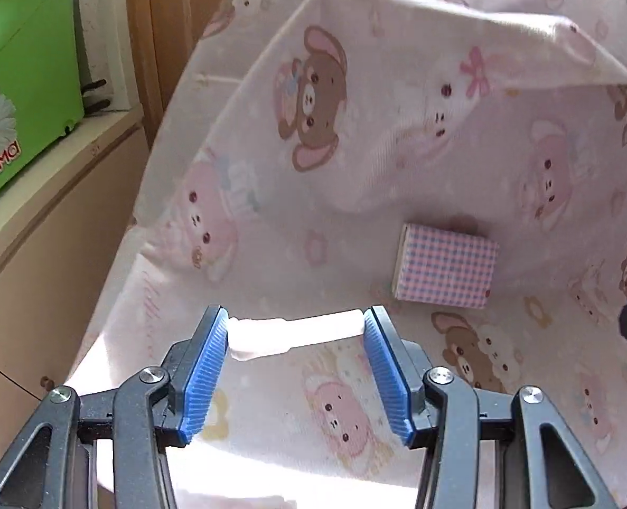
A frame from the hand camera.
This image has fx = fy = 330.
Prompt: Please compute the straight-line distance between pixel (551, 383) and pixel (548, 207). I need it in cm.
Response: 13.5 cm

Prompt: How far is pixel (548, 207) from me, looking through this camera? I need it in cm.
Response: 19.9 cm

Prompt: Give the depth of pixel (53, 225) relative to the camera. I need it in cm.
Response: 30.6 cm

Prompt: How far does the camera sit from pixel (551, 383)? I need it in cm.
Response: 18.7 cm

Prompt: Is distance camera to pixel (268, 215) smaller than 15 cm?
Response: No

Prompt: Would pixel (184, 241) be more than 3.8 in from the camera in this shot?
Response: Yes

